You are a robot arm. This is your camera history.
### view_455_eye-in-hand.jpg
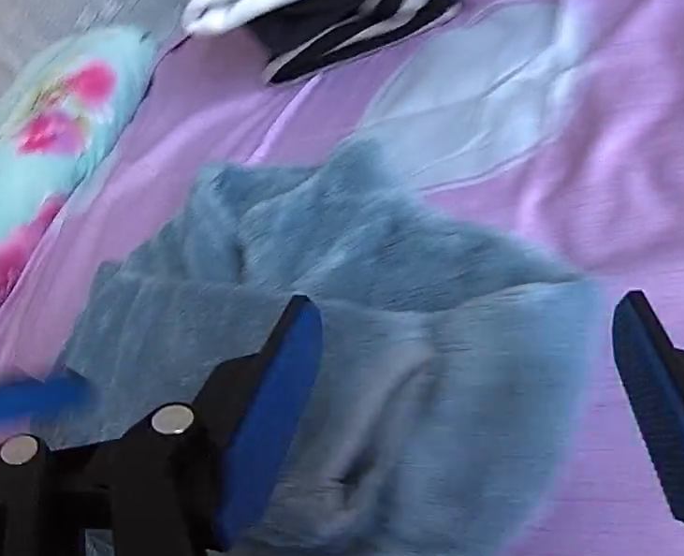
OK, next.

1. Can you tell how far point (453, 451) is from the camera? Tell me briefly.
Somewhere near 6 inches.
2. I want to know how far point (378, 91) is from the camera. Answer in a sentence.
It's about 14 inches away.
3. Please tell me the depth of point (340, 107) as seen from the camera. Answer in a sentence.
The camera is 15 inches from point (340, 107).
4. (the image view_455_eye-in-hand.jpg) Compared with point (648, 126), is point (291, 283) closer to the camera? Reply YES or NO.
NO
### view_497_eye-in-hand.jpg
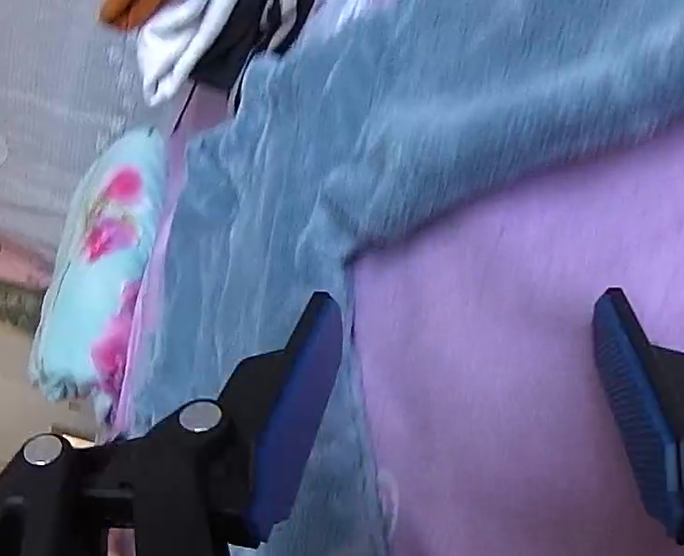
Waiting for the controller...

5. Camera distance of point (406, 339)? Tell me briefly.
8 inches or so.
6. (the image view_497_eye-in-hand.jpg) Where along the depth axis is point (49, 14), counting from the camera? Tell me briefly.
Somewhere near 33 inches.
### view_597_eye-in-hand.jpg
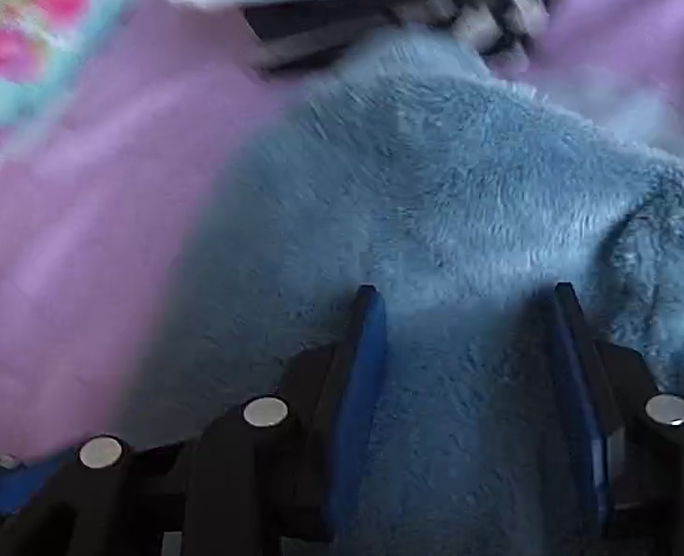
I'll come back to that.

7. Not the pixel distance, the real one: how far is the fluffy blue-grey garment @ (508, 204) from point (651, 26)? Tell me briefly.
About 7 inches, straight-line.
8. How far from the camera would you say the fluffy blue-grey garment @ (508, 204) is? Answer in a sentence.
It's about 5 inches away.
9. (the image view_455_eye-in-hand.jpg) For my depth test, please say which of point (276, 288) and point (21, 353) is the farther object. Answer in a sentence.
Point (21, 353) is the farther one.
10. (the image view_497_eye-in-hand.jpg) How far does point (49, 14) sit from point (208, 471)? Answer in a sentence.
They're about 40 inches apart.
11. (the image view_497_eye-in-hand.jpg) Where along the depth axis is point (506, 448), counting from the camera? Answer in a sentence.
Point (506, 448) sits about 6 inches away.
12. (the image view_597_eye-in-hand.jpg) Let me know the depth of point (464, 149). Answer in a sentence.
It's roughly 5 inches from the lens.
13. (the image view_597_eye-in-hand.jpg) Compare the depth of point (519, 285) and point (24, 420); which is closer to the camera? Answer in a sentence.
Point (519, 285) is the nearer one.
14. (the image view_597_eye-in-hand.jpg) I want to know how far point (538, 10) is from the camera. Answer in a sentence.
Point (538, 10) sits about 10 inches away.
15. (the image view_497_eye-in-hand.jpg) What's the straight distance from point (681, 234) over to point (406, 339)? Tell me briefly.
Roughly 4 inches in a straight line.
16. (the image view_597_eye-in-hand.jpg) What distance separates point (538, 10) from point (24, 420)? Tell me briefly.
14 inches
